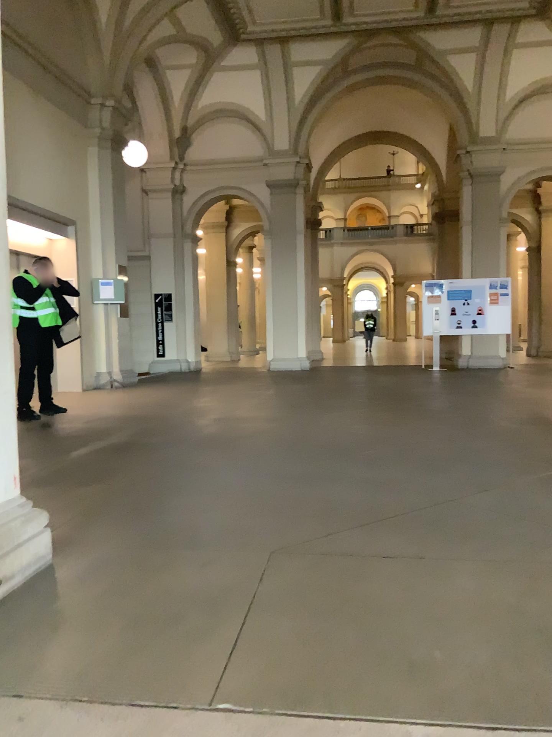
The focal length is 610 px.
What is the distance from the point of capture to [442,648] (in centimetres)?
167

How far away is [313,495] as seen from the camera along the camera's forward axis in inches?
127

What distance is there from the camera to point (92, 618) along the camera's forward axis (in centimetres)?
186

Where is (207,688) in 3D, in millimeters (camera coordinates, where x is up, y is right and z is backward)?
(-802, -166, -1498)

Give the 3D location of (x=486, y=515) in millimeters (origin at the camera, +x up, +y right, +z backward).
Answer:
(-714, 974, -2820)

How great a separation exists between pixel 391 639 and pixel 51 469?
2682 mm

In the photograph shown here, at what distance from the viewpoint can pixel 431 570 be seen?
7.21 feet

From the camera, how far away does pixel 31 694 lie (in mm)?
1489

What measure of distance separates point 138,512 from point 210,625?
121 cm

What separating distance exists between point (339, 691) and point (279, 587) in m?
0.61

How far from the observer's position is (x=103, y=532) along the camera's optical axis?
263 cm

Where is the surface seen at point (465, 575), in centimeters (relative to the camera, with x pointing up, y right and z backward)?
(-75, 67, -214)

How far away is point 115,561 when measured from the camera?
7.58 feet

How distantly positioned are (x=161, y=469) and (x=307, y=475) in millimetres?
923

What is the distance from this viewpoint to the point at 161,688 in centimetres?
150

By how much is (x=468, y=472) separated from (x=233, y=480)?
4.62ft

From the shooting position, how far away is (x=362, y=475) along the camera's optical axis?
364cm
